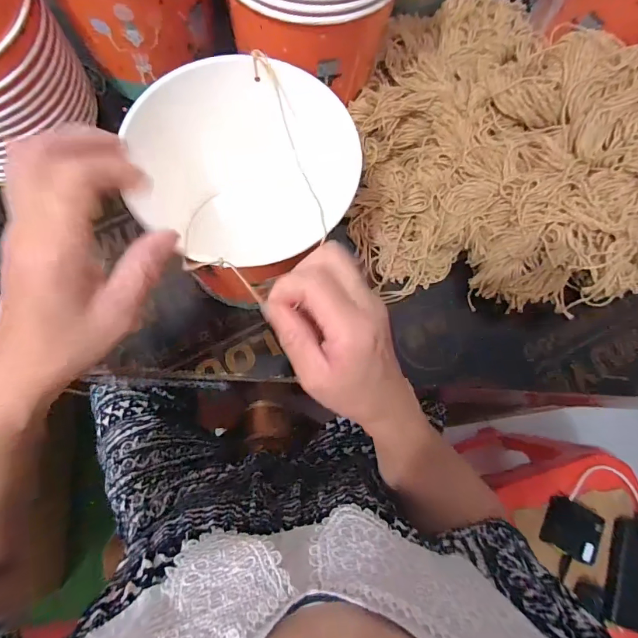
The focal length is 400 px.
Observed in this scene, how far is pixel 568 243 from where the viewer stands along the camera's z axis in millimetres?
343

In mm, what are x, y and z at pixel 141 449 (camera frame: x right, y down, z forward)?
(-266, 195, 573)

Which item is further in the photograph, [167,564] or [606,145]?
[606,145]

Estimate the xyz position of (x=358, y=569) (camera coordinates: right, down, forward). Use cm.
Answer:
(2.3, 15.7, 24.5)

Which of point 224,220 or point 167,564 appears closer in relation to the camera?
point 167,564

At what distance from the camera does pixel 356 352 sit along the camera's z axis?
23.4 cm

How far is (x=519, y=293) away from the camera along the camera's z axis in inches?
15.03

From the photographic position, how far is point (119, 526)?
0.534 meters

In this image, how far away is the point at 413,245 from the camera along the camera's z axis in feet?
1.319

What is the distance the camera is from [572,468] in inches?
29.96

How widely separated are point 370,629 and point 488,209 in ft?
1.130

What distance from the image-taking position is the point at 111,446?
579 millimetres

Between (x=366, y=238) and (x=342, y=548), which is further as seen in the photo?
(x=366, y=238)

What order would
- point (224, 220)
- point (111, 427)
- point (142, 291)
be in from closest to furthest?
point (142, 291) → point (224, 220) → point (111, 427)

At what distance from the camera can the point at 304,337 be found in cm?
25.3

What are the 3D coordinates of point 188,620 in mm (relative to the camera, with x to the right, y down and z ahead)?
(-71, 163, 204)

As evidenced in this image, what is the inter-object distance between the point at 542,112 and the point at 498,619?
396 mm

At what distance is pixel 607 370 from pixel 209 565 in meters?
0.395

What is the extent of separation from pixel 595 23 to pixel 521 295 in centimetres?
27.2

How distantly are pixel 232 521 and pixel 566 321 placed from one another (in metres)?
0.358

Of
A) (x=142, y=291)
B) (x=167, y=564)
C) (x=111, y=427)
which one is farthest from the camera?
(x=111, y=427)

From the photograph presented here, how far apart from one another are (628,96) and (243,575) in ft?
1.481

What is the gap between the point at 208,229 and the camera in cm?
42.1
